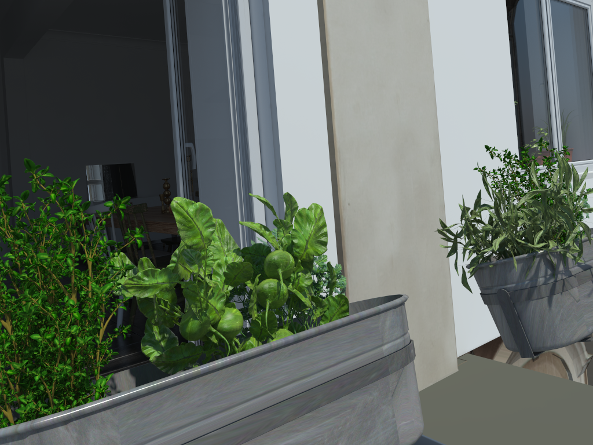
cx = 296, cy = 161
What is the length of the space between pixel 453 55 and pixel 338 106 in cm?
96

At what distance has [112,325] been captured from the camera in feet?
11.3

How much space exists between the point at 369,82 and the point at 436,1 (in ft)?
2.52

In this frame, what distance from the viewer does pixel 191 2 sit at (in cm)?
1453

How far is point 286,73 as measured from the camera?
188 centimetres

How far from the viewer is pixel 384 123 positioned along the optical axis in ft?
6.75

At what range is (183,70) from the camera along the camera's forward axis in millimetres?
14575

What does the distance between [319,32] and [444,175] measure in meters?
0.95

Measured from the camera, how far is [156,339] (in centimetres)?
54

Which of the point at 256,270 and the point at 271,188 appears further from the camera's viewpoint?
the point at 271,188

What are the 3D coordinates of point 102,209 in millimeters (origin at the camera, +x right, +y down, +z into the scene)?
(-1242, 306, 3269)

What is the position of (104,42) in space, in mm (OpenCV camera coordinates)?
(-2804, -1747, 7448)

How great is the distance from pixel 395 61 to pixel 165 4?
108 centimetres

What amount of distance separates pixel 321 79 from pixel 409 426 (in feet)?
5.07

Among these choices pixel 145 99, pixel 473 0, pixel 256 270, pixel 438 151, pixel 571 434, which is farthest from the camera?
pixel 145 99

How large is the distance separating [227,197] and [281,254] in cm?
1479

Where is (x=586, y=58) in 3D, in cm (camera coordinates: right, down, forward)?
(221, -79, 388)

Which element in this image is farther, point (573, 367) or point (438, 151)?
point (573, 367)

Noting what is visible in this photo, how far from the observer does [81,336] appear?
0.41m

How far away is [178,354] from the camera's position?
0.51 meters

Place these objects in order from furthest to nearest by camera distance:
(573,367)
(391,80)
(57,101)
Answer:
(57,101), (573,367), (391,80)

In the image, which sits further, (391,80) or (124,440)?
(391,80)

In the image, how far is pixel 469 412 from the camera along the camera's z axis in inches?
74.3
